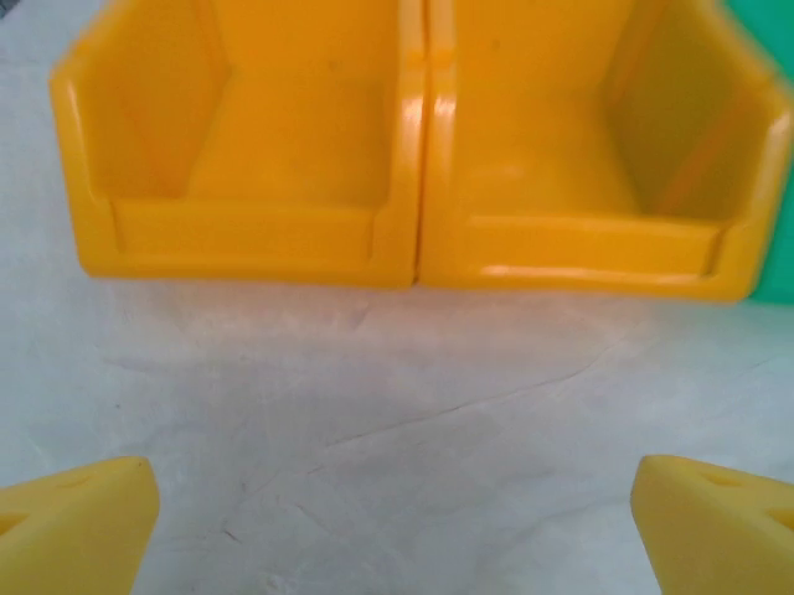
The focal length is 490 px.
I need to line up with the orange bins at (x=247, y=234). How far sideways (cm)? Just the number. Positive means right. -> -5.1
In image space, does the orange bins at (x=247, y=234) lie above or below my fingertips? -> above
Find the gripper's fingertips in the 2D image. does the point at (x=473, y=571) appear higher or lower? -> lower
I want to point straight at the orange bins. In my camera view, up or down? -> up
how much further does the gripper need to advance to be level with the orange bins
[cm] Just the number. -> 9.8
